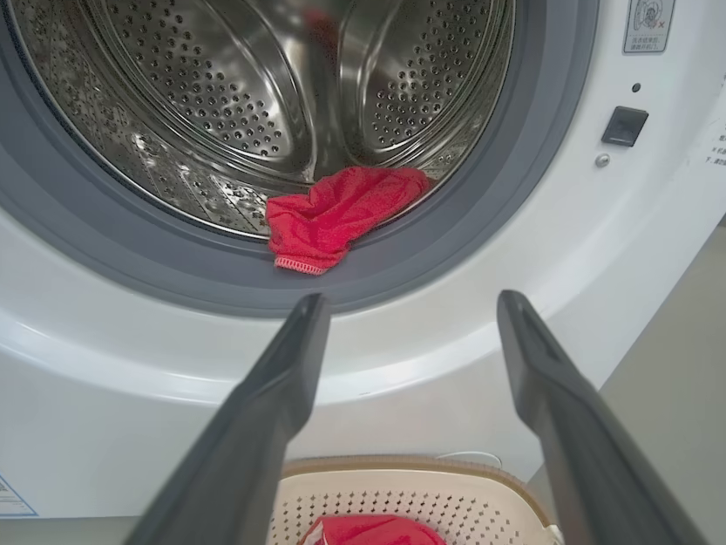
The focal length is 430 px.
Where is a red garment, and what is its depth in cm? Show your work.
Pixel: (344, 535)
Edge pixels: (304, 537), (438, 537)
Size in pixels = 438 - 304 = 134 px
Physical size ≈ 13.5 cm
Depth = focal length * physical size / size in pixels = 430 * 13.5 / 134 = 43.3 cm
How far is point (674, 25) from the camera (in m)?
0.213
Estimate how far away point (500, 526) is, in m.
0.415
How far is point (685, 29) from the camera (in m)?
0.213
